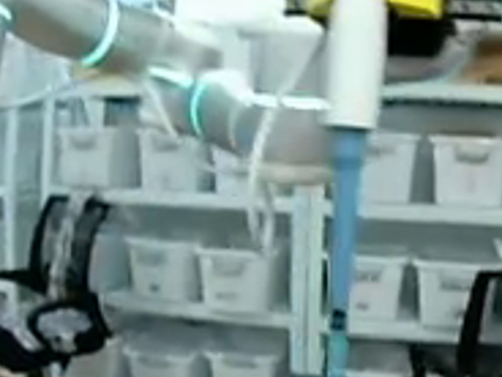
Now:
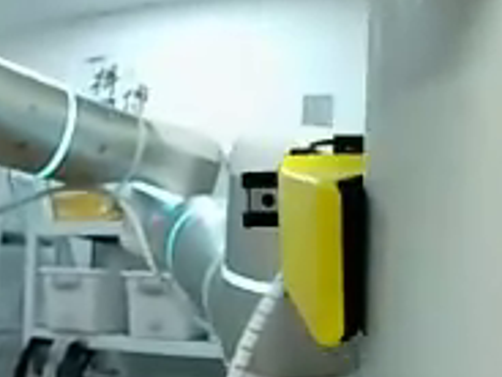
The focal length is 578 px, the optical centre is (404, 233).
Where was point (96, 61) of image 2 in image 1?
out of view
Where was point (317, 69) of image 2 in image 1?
out of view
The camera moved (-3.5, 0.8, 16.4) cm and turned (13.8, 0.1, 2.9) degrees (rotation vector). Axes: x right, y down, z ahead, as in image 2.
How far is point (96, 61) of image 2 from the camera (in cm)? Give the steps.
Same point in image 1: out of view, so can't triangulate
Estimated depth ~ 263.4 cm
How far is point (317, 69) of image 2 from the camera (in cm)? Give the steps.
Same point in image 1: out of view, so can't triangulate
Estimated depth ~ 250.9 cm
